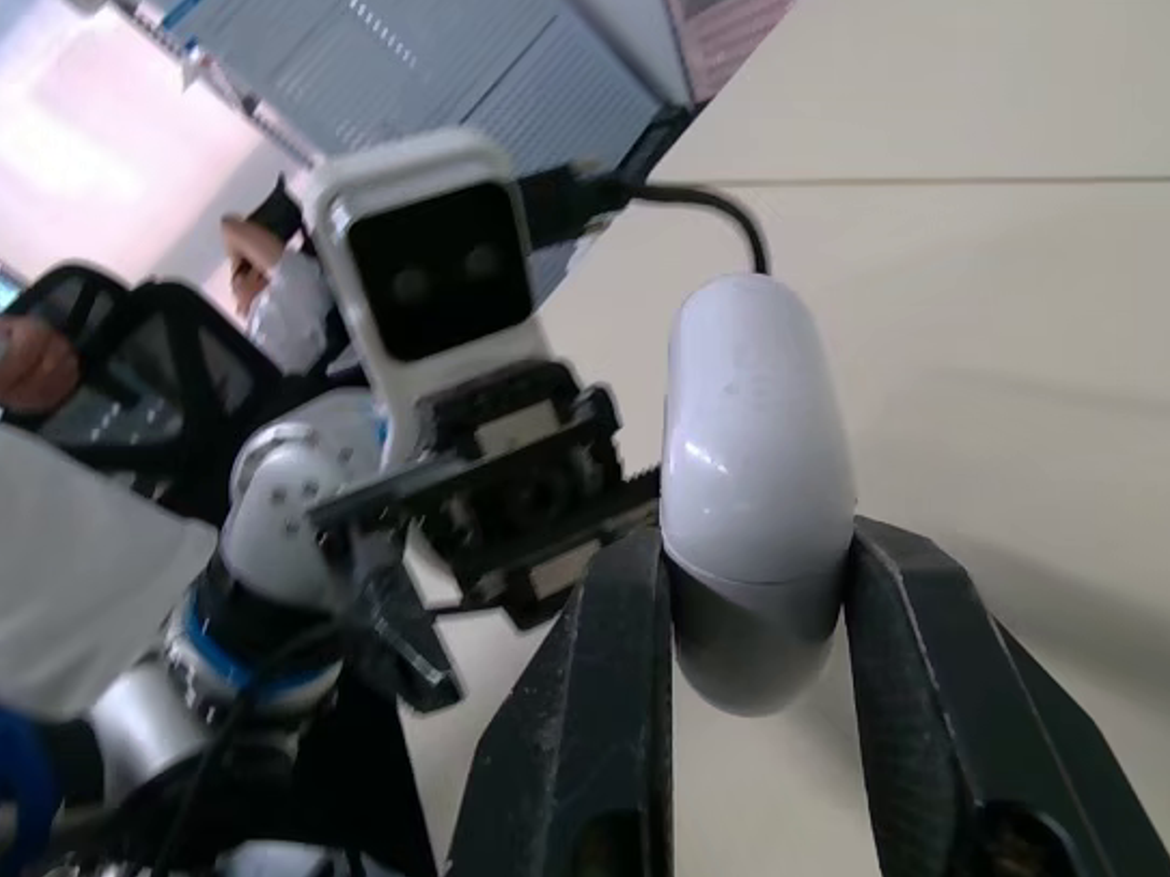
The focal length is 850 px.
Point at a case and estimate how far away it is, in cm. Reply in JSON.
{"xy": [748, 466], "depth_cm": 8.3}
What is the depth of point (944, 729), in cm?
6.4
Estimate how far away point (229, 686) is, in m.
0.31
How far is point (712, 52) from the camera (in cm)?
102.3
